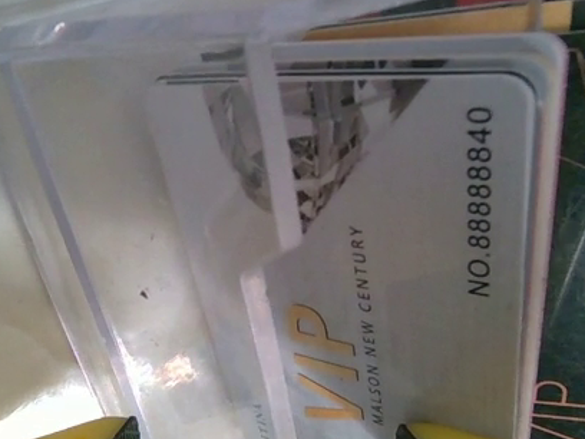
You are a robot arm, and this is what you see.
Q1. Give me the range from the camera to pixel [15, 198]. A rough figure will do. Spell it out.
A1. Eight centimetres.

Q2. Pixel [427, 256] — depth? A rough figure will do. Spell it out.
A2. Eight centimetres.

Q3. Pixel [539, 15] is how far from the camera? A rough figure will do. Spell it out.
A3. Eight centimetres.

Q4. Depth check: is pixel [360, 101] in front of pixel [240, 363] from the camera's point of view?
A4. Yep.

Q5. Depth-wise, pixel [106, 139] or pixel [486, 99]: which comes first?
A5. Pixel [486, 99].

